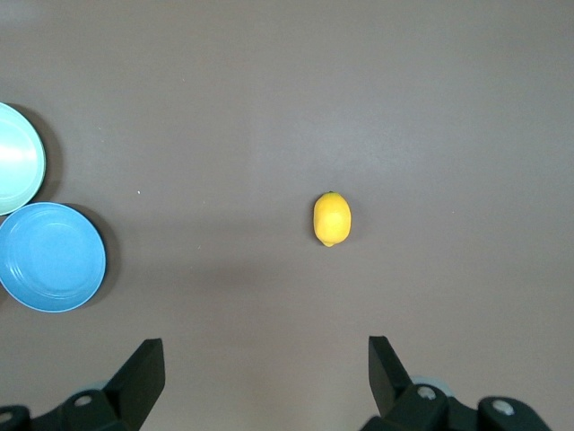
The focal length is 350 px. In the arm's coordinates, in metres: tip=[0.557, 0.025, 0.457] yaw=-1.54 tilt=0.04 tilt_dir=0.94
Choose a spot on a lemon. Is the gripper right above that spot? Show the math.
Lemon: pixel (332, 215)
Where the gripper would land: (288, 226)
Offset right in the picture ≈ 0.073 m
Offset up in the picture ≈ 0.023 m
Picture right, in the arm's axes = (cos(yaw), sin(yaw)) = (cos(-1.54), sin(-1.54)) = (0.031, -1.000)
Picture up, in the arm's axes = (-sin(yaw), cos(yaw)) = (1.000, 0.031)
Move = offset right · picture right + offset up · picture up = 0.073 · (0.031, -1.000) + 0.023 · (1.000, 0.031) = (0.025, -0.072) m
New position = tip + move = (0.557, 0.025) + (0.025, -0.072) = (0.582, -0.047) m
Length of the move = √(0.025² + (-0.072)²) = 0.076 m
Lined up (within 0.02 m)? 0.076 ≥ 0.02, so no
